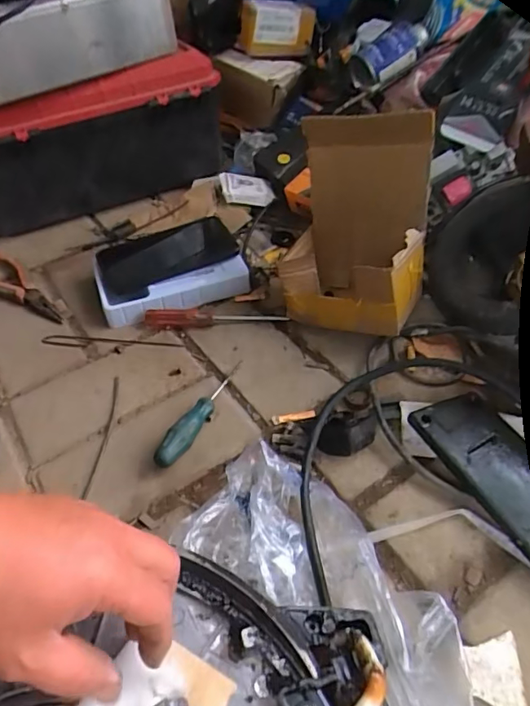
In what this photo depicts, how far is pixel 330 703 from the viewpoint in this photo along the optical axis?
0.266 meters

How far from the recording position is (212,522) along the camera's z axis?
40.2cm

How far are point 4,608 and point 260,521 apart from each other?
0.209 metres

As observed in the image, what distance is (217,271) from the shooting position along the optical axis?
0.608 metres

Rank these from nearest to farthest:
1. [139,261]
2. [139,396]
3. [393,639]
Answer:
[393,639], [139,396], [139,261]

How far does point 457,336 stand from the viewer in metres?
0.531

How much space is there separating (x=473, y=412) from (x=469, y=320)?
0.399 feet

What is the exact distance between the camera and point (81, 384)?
52.6 centimetres

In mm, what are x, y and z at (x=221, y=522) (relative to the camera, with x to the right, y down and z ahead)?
(-35, 138, 403)

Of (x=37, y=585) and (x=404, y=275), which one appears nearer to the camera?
(x=37, y=585)

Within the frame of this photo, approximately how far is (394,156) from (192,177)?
14.04 inches

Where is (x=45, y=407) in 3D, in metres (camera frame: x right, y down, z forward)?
(-0.226, 0.056, 0.510)

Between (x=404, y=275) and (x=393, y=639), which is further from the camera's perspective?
(x=404, y=275)

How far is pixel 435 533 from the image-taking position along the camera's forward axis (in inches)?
15.80

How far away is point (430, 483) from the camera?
0.431m

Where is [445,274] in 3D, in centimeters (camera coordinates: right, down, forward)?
(21.7, -9.5, 59.6)

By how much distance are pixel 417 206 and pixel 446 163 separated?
0.499ft

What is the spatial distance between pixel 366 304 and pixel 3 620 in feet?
1.299

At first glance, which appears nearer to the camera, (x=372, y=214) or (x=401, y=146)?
(x=401, y=146)

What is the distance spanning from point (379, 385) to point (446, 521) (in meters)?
0.147

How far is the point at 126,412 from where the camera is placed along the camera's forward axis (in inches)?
19.55

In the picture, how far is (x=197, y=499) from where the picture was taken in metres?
0.434

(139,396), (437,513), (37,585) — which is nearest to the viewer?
(37,585)
